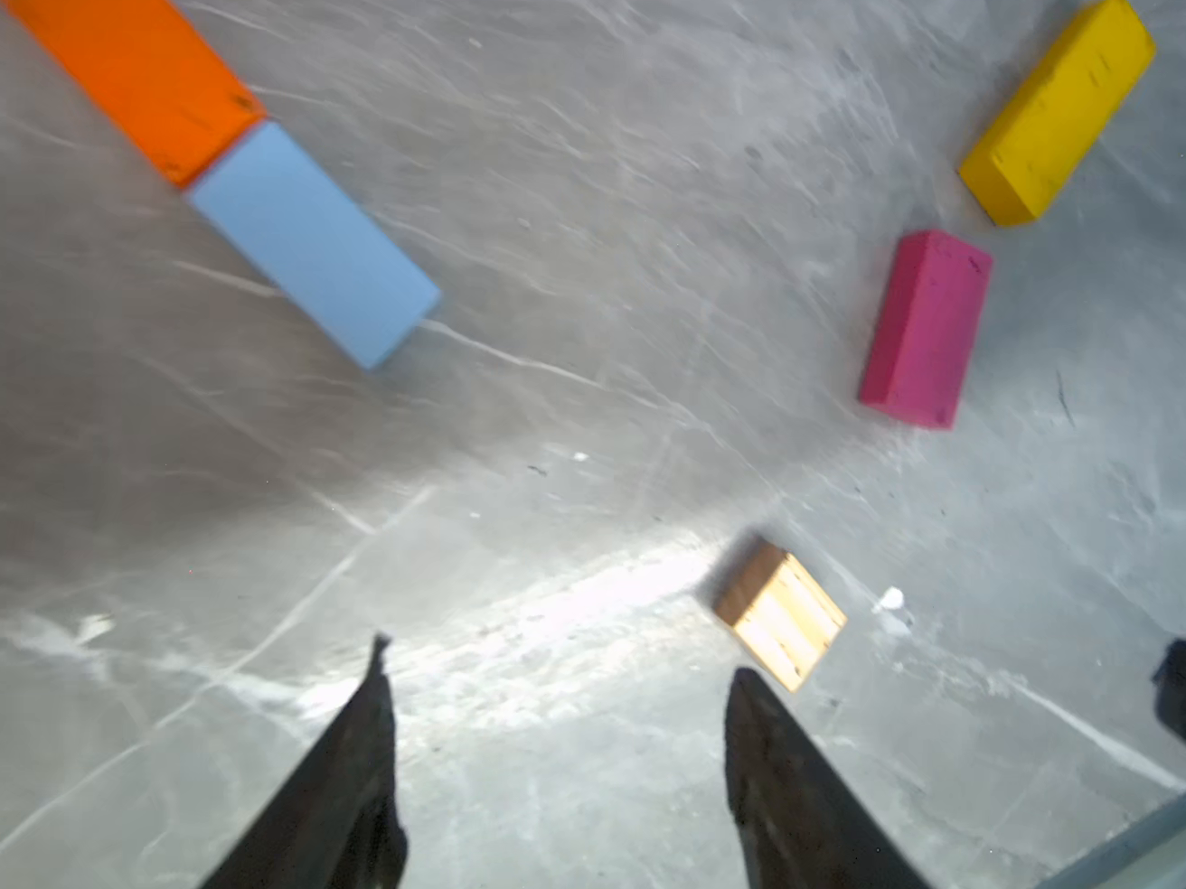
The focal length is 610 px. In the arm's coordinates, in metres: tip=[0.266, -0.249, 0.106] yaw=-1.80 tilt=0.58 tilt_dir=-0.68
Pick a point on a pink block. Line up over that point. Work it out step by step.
Pink block: at (927, 330)
Spot straight below the gripper: (486, 554)
Gap right in the picture ≈ 0.149 m
Gap up in the picture ≈ 0.065 m
Picture right, in the arm's axes = (cos(yaw), sin(yaw)) = (cos(-1.80), sin(-1.80)) = (-0.227, -0.974)
Picture up, in the arm's axes = (-sin(yaw), cos(yaw)) = (0.974, -0.227)
Move = gap right × picture right + gap up × picture up = 0.149 × (-0.227, -0.974) + 0.065 × (0.974, -0.227) = (0.029, -0.160) m
New position = tip + move = (0.266, -0.249) + (0.029, -0.160) = (0.295, -0.409) m
Length of the move = √(0.029² + (-0.160)²) = 0.163 m
Lined up before the move (within 0.02 m)? 0.163 ≥ 0.02, so no
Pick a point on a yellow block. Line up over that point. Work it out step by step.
Yellow block: at (1056, 108)
Spot straight below the gripper: (486, 554)
Gap right in the picture ≈ 0.208 m
Gap up in the picture ≈ 0.143 m
Picture right, in the arm's axes = (cos(yaw), sin(yaw)) = (cos(-1.80), sin(-1.80)) = (-0.227, -0.974)
Picture up, in the arm's axes = (-sin(yaw), cos(yaw)) = (0.974, -0.227)
Move = gap right × picture right + gap up × picture up = 0.208 × (-0.227, -0.974) + 0.143 × (0.974, -0.227) = (0.092, -0.235) m
New position = tip + move = (0.266, -0.249) + (0.092, -0.235) = (0.358, -0.484) m
Length of the move = √(0.092² + (-0.235)²) = 0.252 m
Lined up before the move (within 0.02 m)? 0.252 ≥ 0.02, so no
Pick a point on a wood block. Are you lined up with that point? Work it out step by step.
Wood block: at (780, 614)
Spot straight below the gripper: (486, 554)
Gap right in the picture ≈ 0.091 m
Gap up in the picture ≈ -0.021 m
Picture right, in the arm's axes = (cos(yaw), sin(yaw)) = (cos(-1.80), sin(-1.80)) = (-0.227, -0.974)
Picture up, in the arm's axes = (-sin(yaw), cos(yaw)) = (0.974, -0.227)
Move = gap right × picture right + gap up × picture up = 0.091 × (-0.227, -0.974) + (-0.021) × (0.974, -0.227) = (-0.041, -0.084) m
New position = tip + move = (0.266, -0.249) + (-0.041, -0.084) = (0.225, -0.333) m
Length of the move = √((-0.041)² + (-0.084)²) = 0.093 m
Lined up (within 0.02 m)? 0.093 ≥ 0.02, so no
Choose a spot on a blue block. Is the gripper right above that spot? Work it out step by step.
Blue block: at (315, 246)
Spot straight below the gripper: (486, 554)
Gap right in the picture ≈ -0.047 m
Gap up in the picture ≈ 0.082 m
Picture right, in the arm's axes = (cos(yaw), sin(yaw)) = (cos(-1.80), sin(-1.80)) = (-0.227, -0.974)
Picture up, in the arm's axes = (-sin(yaw), cos(yaw)) = (0.974, -0.227)
Move = gap right × picture right + gap up × picture up = -0.047 × (-0.227, -0.974) + 0.082 × (0.974, -0.227) = (0.091, 0.027) m
New position = tip + move = (0.266, -0.249) + (0.091, 0.027) = (0.357, -0.222) m
Length of the move = √(0.091² + 0.027²) = 0.095 m
Lined up (within 0.02 m)? 0.095 ≥ 0.02, so no
